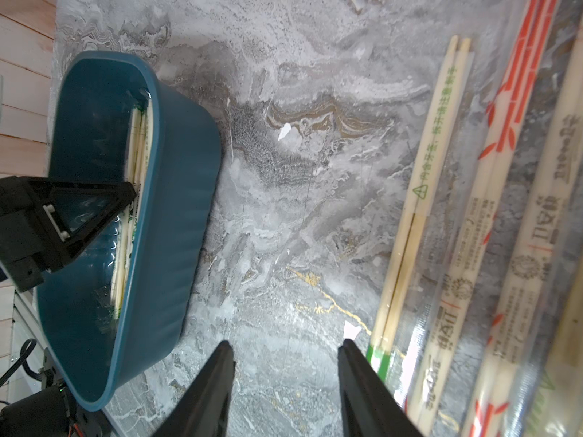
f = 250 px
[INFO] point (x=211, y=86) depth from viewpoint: 0.212 m
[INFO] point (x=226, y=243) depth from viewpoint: 0.203 m
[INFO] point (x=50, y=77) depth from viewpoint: 0.452 m
